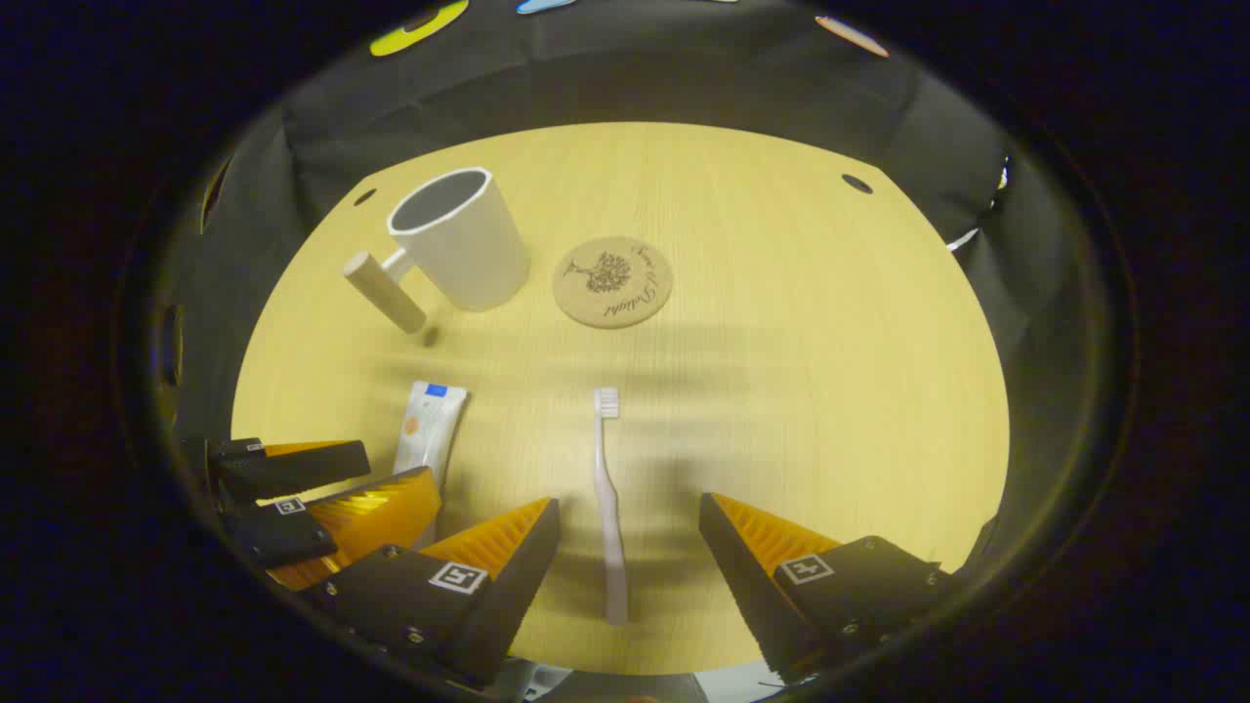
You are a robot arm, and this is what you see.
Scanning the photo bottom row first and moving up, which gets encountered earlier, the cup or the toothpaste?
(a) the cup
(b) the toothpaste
b
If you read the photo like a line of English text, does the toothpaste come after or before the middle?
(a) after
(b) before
b
